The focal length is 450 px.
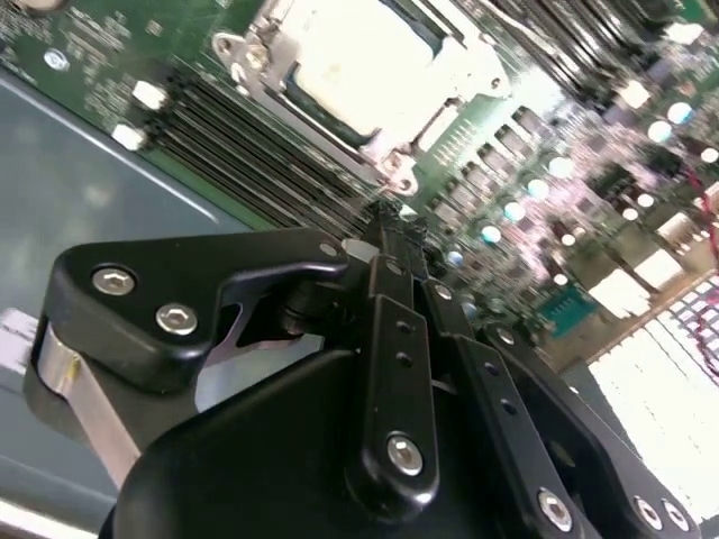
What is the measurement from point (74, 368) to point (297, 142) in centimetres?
14.2

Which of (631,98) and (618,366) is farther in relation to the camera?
(618,366)

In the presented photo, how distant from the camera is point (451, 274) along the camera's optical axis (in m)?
0.226

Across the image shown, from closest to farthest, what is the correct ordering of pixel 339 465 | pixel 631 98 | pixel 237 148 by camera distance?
1. pixel 339 465
2. pixel 631 98
3. pixel 237 148

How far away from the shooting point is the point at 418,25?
0.542ft

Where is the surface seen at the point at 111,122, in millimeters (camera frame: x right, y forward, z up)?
(-106, 191, 63)

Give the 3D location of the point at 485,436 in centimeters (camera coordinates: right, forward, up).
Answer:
(2.2, 7.6, -2.9)

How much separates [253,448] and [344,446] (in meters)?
0.014

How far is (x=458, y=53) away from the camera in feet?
0.556

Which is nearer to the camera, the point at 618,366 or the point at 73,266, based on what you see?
the point at 73,266

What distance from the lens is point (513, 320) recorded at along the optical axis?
242 millimetres

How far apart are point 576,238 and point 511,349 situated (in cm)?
12.8

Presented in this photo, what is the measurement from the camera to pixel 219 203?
208mm

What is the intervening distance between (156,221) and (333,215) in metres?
0.076

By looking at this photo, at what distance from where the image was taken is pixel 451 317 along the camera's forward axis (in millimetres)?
113

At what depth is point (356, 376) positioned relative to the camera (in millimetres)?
81

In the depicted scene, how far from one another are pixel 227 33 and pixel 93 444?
0.157 meters

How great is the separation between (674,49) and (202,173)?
0.637 ft

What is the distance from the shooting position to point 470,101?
0.601 ft

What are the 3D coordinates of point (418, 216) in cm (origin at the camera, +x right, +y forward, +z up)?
(2.9, 21.1, 2.4)

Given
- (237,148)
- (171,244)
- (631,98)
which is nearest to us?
(171,244)

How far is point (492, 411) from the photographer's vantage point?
0.260 feet

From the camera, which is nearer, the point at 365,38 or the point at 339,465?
the point at 339,465
